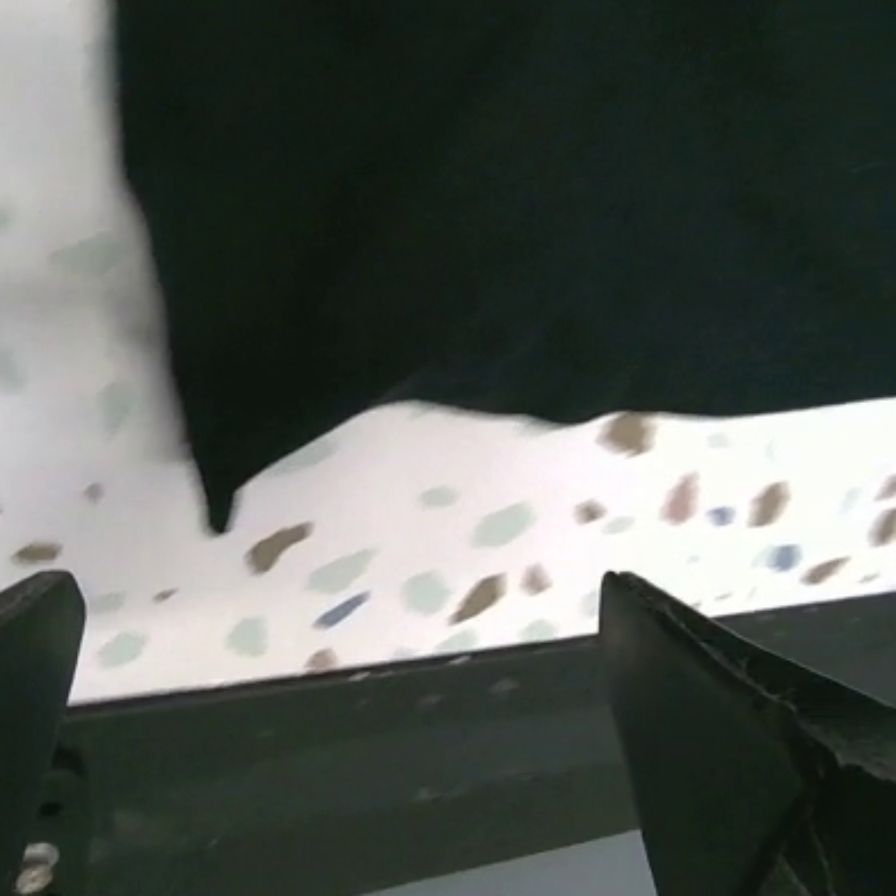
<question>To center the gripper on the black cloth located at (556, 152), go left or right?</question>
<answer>The black cloth located at (556, 152) lies to the gripper's right.</answer>
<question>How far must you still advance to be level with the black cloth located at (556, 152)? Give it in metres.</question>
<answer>Moving straight along its axis, the tool tip reaches the level of the black cloth located at (556, 152) after 0.106m.</answer>
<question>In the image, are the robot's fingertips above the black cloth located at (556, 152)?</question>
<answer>No.</answer>
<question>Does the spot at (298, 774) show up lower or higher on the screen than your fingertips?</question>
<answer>The spot at (298, 774) is lower in the 2D image.</answer>
